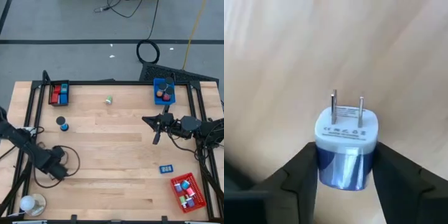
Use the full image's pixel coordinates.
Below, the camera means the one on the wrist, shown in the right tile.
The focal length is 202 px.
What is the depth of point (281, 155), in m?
0.147
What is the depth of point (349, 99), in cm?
11.3
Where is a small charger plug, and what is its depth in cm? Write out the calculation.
Location: (345, 134)
Endpoints: (334, 188), (351, 106)
Size in pixels = √((351 - 334)² + (188 - 106)²) = 84 px
Physical size ≈ 4.2 cm
Distance from the camera = focal length × physical size / size in pixels = 202 × 4.2 / 84 = 10.1 cm
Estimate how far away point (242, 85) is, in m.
0.131
